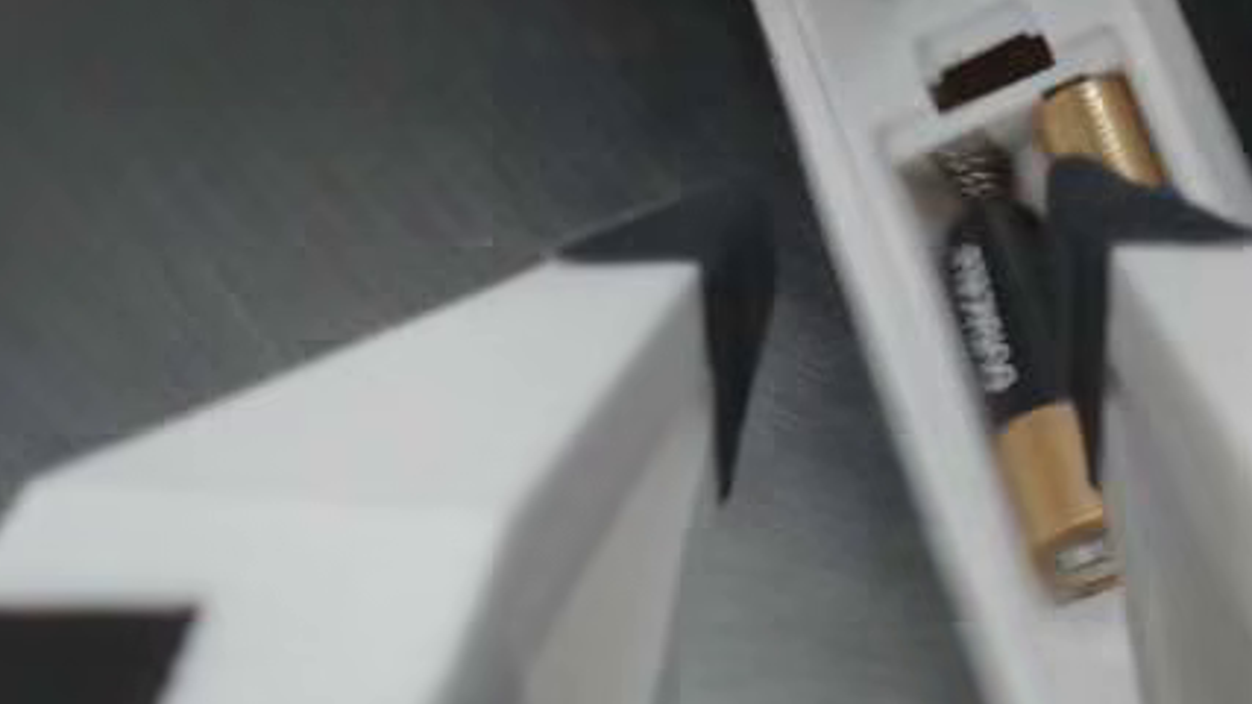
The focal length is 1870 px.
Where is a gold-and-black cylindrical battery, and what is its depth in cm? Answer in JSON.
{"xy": [1086, 118], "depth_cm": 21.9}
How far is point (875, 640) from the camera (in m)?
0.234
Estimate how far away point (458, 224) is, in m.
0.274
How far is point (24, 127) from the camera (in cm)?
30.8
